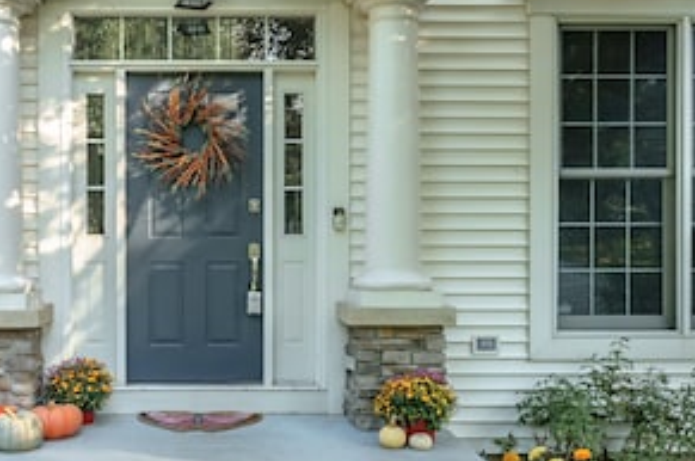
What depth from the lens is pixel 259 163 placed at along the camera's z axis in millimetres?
5476

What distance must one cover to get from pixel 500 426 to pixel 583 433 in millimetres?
538

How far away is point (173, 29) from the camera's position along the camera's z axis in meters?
5.39

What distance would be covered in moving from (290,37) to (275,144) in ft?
2.30

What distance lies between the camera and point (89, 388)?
16.3 feet

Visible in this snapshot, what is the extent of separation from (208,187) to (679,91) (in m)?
3.07

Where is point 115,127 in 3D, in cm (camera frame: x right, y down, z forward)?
(-148, -66, 532)

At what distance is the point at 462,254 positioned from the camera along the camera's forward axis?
5.68 meters

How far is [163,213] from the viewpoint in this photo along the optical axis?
5.36 metres

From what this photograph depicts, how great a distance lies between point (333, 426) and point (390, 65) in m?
2.16

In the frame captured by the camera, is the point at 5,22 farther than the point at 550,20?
No

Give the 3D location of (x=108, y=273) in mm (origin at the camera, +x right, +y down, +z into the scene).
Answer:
(-1534, 276, 5307)

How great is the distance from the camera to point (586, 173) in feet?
19.1

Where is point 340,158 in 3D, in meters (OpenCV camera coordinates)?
(-0.06, -0.46, 5.53)

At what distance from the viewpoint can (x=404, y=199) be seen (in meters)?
5.16

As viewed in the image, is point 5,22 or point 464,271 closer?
point 5,22

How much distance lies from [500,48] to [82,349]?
3294 millimetres

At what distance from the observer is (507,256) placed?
5.72 m

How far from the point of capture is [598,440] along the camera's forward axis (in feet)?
17.5

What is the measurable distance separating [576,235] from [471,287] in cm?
78
